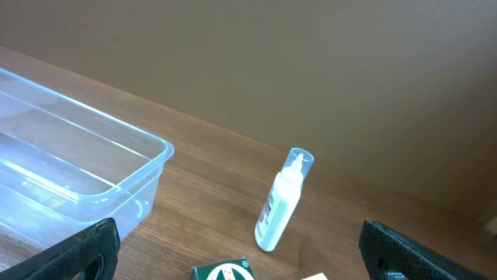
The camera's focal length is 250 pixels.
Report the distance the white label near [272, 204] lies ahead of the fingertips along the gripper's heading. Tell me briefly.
Around 18.0 cm forward.

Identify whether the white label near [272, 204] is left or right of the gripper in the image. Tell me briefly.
For the white label near [272, 204], it's right.

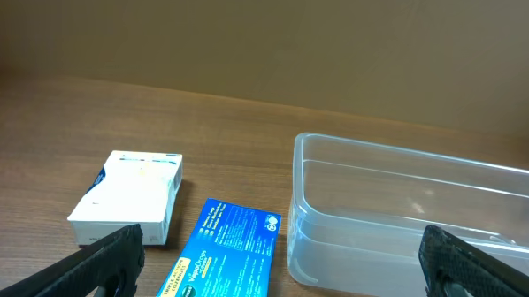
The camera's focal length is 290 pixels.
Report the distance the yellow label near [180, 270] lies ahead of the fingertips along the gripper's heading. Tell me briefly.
Around 8.7 cm forward.

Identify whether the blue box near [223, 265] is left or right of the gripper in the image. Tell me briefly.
For the blue box, it's left.

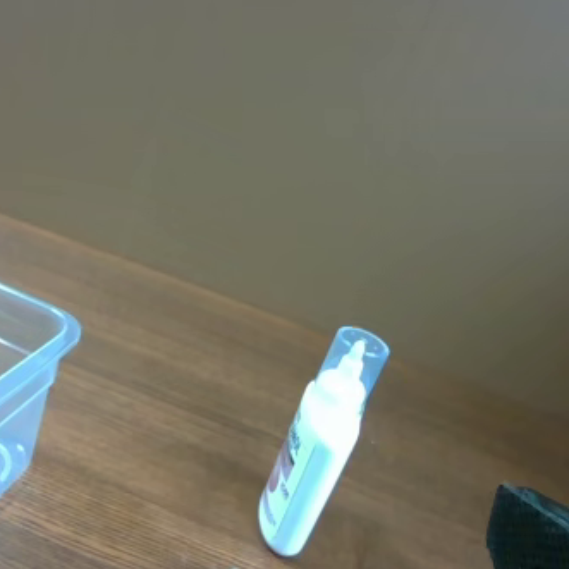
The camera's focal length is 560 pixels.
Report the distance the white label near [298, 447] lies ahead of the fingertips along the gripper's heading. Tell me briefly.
Around 17.9 cm forward.

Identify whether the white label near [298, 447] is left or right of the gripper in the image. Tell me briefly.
For the white label near [298, 447], it's right.

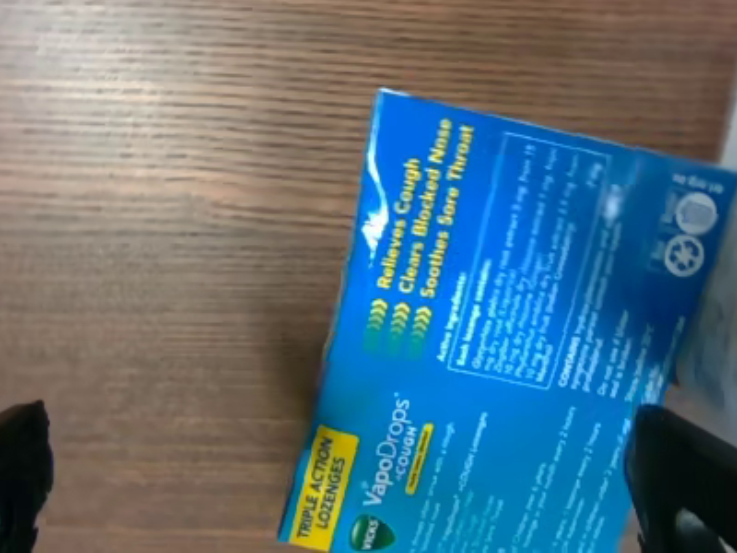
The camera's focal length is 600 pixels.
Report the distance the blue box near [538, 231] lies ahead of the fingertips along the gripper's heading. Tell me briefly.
Around 4.5 cm forward.

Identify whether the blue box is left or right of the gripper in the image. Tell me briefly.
For the blue box, it's right.

